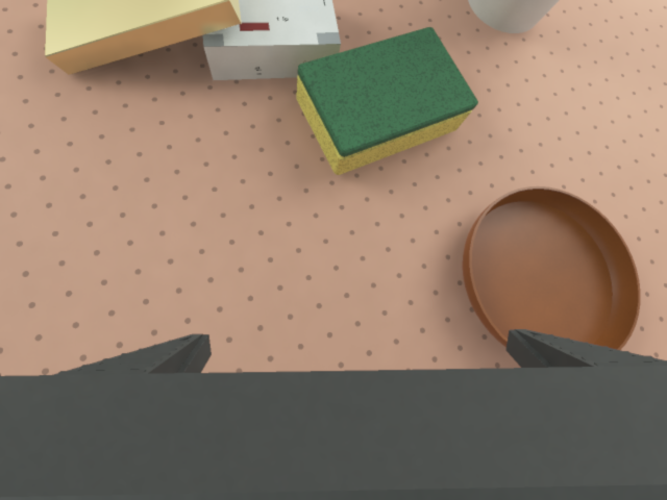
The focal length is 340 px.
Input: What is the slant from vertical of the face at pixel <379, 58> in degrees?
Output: About 90°.
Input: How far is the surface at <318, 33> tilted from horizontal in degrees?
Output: About 0°.
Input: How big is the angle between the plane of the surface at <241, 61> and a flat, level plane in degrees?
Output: About 90°.
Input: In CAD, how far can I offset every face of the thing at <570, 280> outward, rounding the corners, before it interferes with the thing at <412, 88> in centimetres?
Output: About 5 centimetres.
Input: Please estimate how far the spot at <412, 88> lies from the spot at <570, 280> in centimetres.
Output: About 14 centimetres.
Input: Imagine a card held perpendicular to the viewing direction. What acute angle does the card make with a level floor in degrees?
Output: About 16°.
